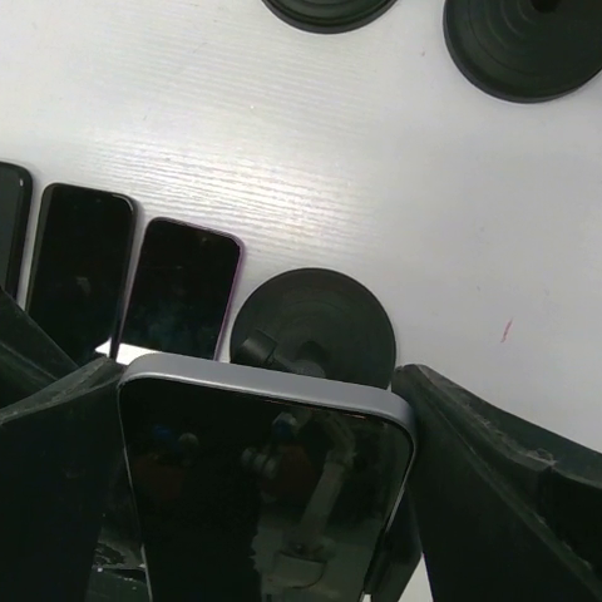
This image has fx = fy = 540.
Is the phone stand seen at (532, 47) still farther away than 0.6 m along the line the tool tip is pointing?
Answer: No
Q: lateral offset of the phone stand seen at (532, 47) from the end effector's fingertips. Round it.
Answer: 0.17 m right to line up with the phone stand seen at (532, 47).
